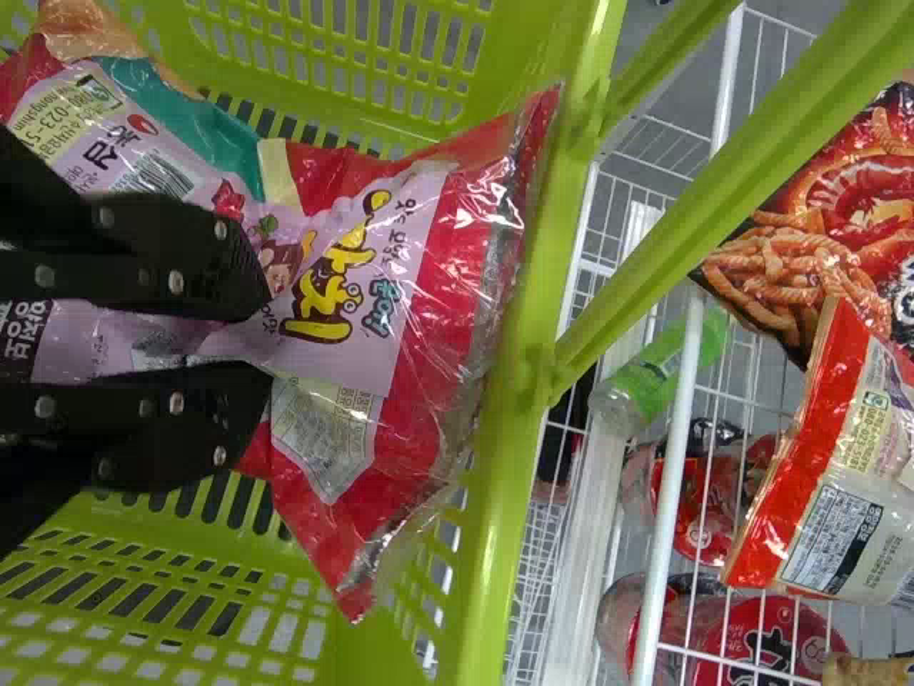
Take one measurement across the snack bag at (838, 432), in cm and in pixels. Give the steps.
Actual span: about 16.7 cm
Edge pixels: (817, 595), (855, 309)
Apparent span = sqrt((855 - 817)^2 + (595 - 309)^2) = 289 px
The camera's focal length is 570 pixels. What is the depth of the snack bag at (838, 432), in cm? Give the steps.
Distance from the camera = focal length * actual span / apparent span = 570 * 16.7 / 289 = 32.9 cm
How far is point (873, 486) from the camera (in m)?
0.31
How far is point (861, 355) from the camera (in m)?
0.33
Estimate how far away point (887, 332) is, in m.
0.35
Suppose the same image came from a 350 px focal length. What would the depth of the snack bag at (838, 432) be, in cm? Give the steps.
Distance from the camera = focal length * actual span / apparent span = 350 * 16.7 / 289 = 20.2 cm
